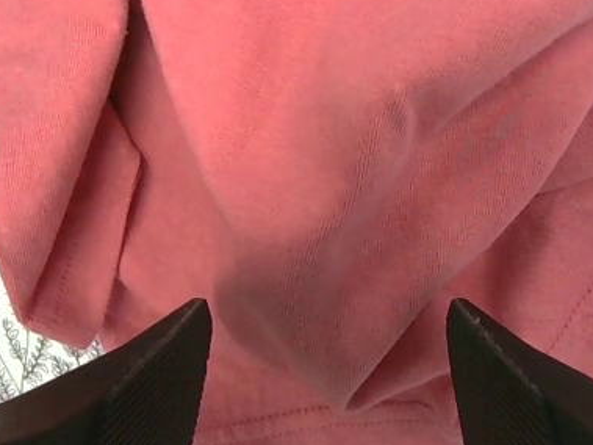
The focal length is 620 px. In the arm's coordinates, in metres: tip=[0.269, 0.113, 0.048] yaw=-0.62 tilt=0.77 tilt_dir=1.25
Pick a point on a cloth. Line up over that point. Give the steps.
Cloth: at (312, 93)
Spot straight below the gripper: (326, 313)
Error right in the image ≈ -0.002 m
Error up in the image ≈ 0.051 m
Image right, in the arm's axes = (cos(yaw), sin(yaw)) = (cos(-0.62), sin(-0.62)) = (0.814, -0.581)
Image up, in the arm's axes = (-sin(yaw), cos(yaw)) = (0.581, 0.814)
Move = error right * image right + error up * image up = -0.002 * (0.814, -0.581) + 0.051 * (0.581, 0.814) = (0.028, 0.043) m
Goal = tip + move = (0.269, 0.113) + (0.028, 0.043) = (0.297, 0.156) m
Length of the move = sqrt(0.028^2 + 0.043^2) = 0.051 m
Lined up to begin with (within 0.02 m)? 0.051 >= 0.02, so no
